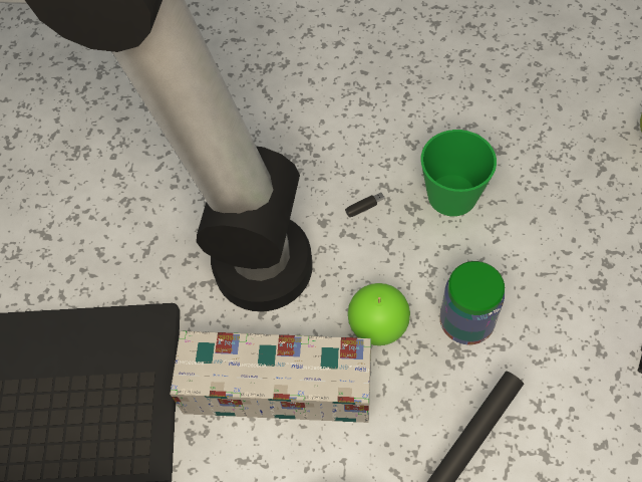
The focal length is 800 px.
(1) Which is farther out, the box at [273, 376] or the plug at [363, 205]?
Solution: the plug
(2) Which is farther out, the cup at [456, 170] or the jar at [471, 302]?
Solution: the cup
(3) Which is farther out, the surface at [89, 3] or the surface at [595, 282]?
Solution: the surface at [595, 282]
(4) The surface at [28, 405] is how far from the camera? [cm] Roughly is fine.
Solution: 88 cm
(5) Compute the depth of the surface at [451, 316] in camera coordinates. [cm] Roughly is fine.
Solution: 85 cm
